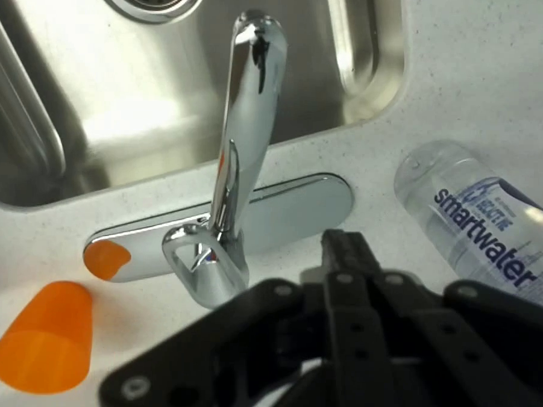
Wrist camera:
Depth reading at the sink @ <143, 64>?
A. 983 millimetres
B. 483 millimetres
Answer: B
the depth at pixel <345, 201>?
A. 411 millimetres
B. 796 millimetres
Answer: A
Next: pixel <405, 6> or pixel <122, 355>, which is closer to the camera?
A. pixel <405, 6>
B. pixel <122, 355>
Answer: A
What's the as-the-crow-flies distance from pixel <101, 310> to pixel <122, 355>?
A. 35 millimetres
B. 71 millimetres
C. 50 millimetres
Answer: B
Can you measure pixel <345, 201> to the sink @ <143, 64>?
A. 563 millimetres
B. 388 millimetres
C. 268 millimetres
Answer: C
